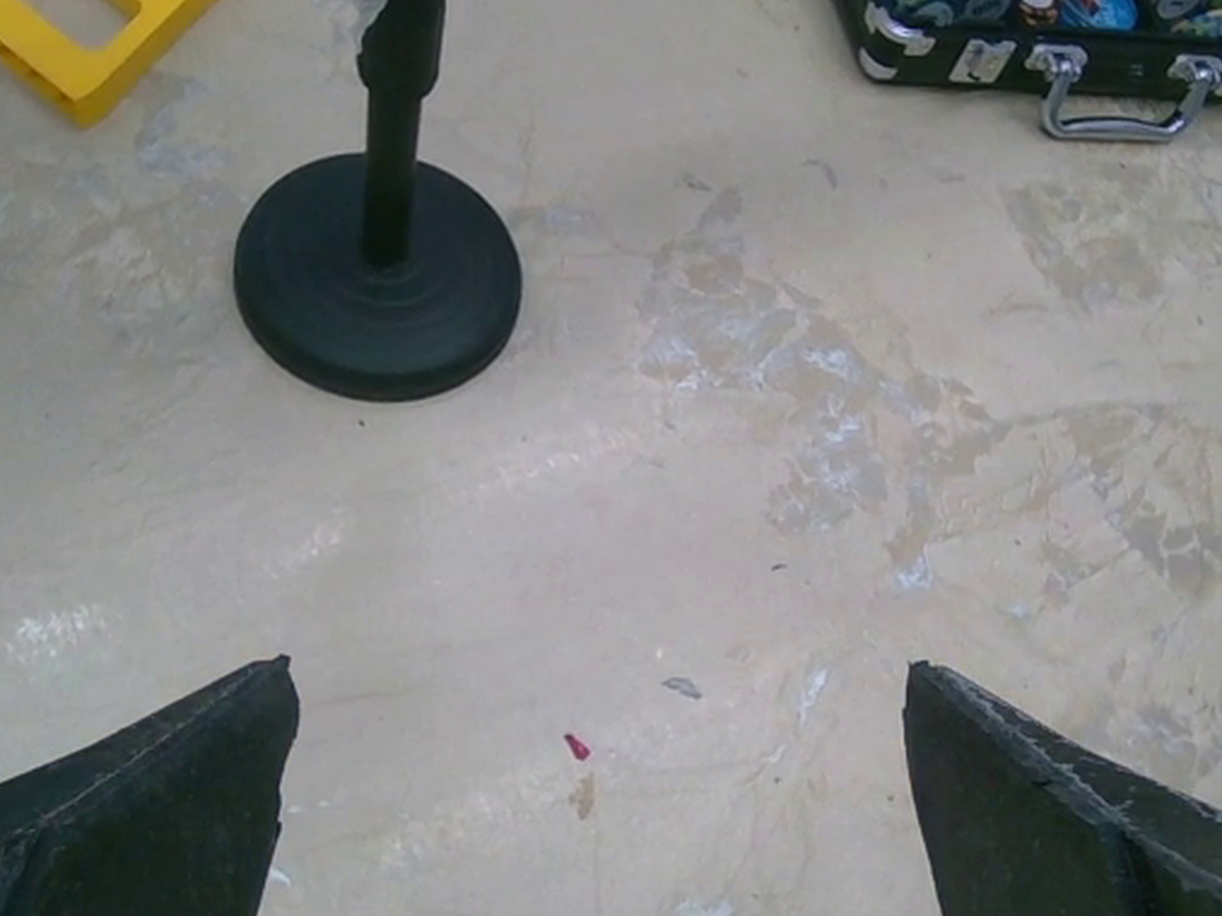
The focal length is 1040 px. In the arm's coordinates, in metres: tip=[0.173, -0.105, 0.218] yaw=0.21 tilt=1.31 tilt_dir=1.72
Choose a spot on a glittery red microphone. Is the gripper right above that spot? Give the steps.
Glittery red microphone: at (379, 283)
Spot straight below the gripper: (460, 866)
Error right in the picture ≈ -0.050 m
Error up in the picture ≈ 0.205 m
Picture right, in the arm's axes = (cos(yaw), sin(yaw)) = (cos(0.21), sin(0.21)) = (0.978, 0.208)
Picture up, in the arm's axes = (-sin(yaw), cos(yaw)) = (-0.208, 0.978)
Move = error right · picture right + error up · picture up = -0.050 · (0.978, 0.208) + 0.205 · (-0.208, 0.978) = (-0.092, 0.190) m
Goal = tip + move = (0.173, -0.105) + (-0.092, 0.190) = (0.081, 0.085) m
Distance to move = √((-0.092)² + 0.190²) = 0.211 m
Lined up (within 0.02 m)? 0.211 ≥ 0.02, so no
